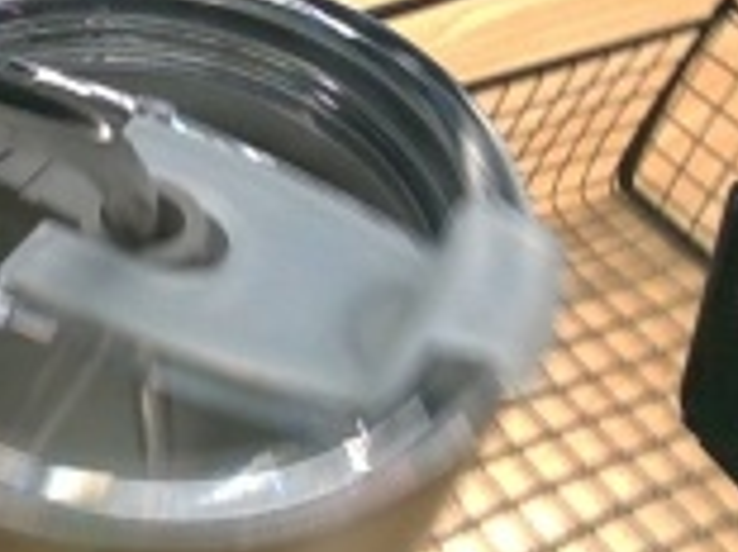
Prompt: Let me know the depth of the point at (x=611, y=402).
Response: roughly 32 centimeters

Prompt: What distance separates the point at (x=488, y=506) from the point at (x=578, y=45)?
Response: roughly 22 centimeters

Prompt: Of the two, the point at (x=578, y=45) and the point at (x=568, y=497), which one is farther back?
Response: the point at (x=578, y=45)

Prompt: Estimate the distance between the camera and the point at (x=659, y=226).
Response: roughly 37 centimeters

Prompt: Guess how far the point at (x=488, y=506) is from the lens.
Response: roughly 29 centimeters

